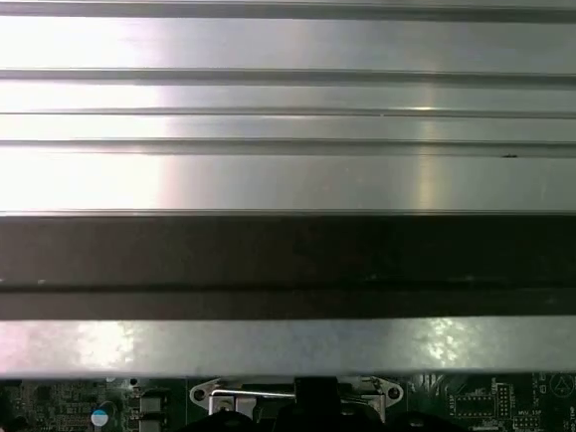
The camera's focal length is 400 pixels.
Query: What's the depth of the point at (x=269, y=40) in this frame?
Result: Its depth is about 22.7 centimeters.
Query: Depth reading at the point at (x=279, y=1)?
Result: About 22.9 centimeters.
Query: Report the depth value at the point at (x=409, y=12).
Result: I'd say 23.1 centimeters.
